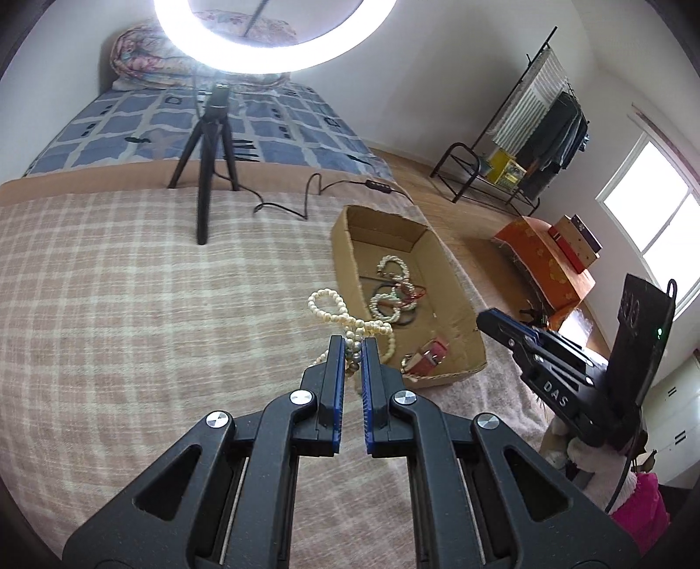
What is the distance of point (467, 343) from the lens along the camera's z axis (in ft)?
1.135

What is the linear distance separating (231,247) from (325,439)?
31.5 centimetres

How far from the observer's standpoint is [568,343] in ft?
0.585

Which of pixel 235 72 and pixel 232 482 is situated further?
pixel 235 72

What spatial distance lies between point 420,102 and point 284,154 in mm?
1536

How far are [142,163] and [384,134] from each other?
5.707ft

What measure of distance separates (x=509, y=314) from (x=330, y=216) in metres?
1.145

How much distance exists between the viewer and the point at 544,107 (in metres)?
1.398

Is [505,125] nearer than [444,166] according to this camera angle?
Yes

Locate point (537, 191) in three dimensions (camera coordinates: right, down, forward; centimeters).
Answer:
(176.3, -79.7, 201.4)

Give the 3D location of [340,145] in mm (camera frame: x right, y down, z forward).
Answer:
(-32, -402, 767)

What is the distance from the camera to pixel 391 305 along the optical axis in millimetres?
376

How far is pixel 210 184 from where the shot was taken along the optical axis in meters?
0.297

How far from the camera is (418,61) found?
1301 mm

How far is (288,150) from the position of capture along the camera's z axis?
598 millimetres

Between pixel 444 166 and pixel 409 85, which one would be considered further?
pixel 444 166

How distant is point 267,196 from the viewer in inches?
16.69

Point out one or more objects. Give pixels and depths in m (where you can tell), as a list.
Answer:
- red strap [431, 352]: 0.274 m
- orange box [543, 262]: 1.350 m
- clothes rack [525, 145]
- cardboard box [345, 244]: 0.342 m
- cream pearl necklace [337, 313]
